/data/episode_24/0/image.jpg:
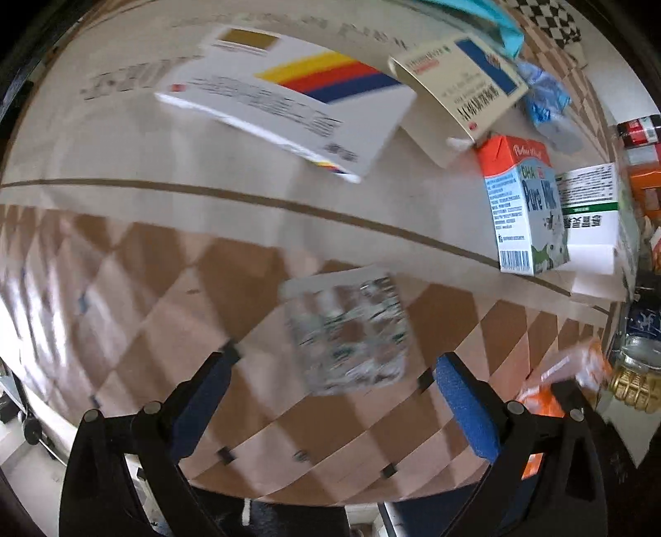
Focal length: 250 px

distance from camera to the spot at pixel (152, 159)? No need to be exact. The camera is 16 centimetres from the spot at pixel (152, 159).
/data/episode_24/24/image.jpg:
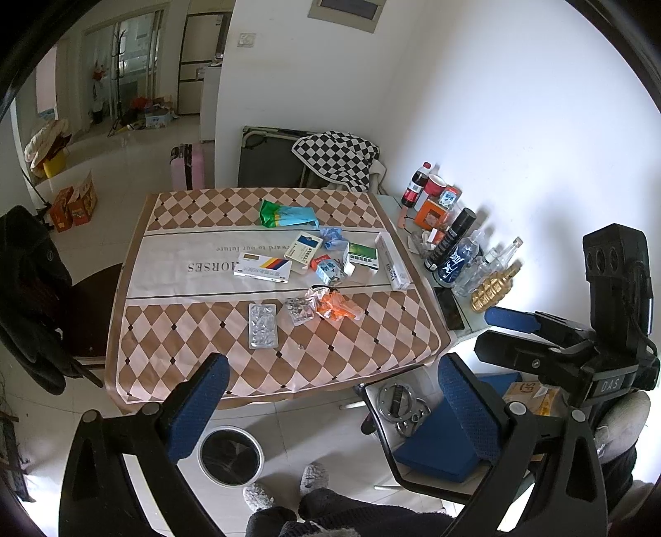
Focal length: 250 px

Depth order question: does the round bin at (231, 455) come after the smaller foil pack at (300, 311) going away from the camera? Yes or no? Yes
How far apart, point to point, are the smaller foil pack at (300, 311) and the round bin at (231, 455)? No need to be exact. approx 77 centimetres
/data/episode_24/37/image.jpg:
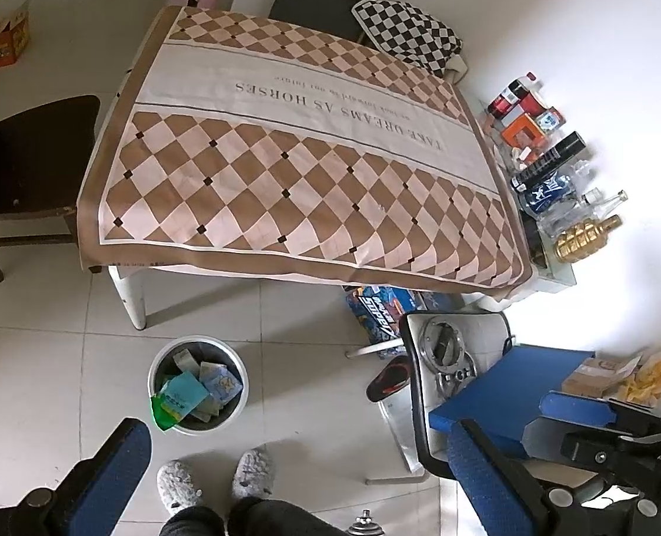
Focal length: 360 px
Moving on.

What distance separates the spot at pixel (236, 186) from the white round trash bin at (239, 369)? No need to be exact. About 51 centimetres, straight-line.
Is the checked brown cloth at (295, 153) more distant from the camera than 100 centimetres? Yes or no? No
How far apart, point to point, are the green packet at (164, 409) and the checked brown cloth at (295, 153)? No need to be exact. It comes to 58 centimetres.
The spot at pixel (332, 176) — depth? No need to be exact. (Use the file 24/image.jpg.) Roughly 132 centimetres from the viewpoint.
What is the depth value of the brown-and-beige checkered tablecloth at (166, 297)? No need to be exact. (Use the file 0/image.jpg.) About 16 centimetres.
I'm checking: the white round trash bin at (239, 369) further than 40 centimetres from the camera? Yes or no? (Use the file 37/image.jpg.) Yes
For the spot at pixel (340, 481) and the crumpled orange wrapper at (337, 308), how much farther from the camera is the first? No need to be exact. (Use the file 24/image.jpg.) About 30 centimetres.
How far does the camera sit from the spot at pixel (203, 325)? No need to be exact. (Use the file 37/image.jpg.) Around 108 centimetres.
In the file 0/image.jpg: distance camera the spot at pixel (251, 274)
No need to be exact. The spot at pixel (251, 274) sits about 17 centimetres away.
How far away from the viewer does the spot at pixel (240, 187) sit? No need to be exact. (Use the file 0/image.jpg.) The camera is 17 centimetres from the spot at pixel (240, 187).
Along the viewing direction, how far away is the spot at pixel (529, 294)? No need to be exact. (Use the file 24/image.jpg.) It's roughly 61 centimetres from the lens.
